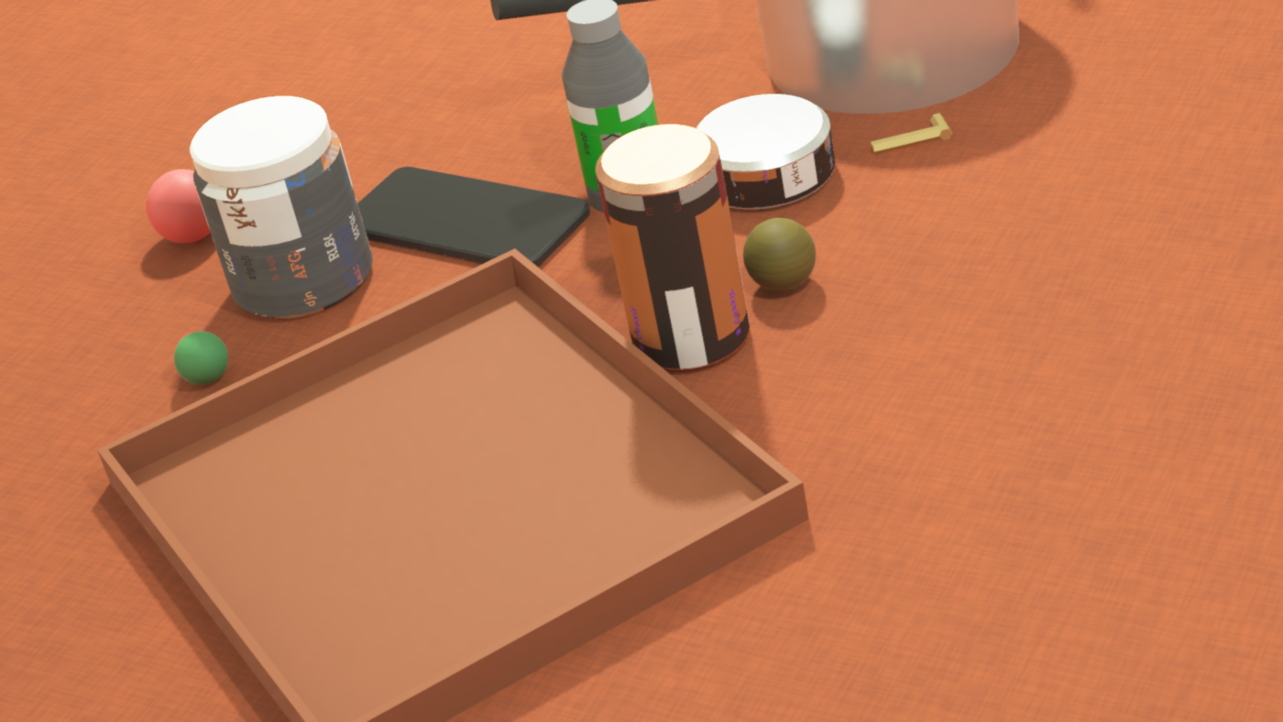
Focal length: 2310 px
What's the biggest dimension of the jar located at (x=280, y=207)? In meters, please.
0.13
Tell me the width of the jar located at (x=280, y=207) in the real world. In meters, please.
0.09
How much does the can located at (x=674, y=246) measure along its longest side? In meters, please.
0.13
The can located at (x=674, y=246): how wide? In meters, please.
0.06
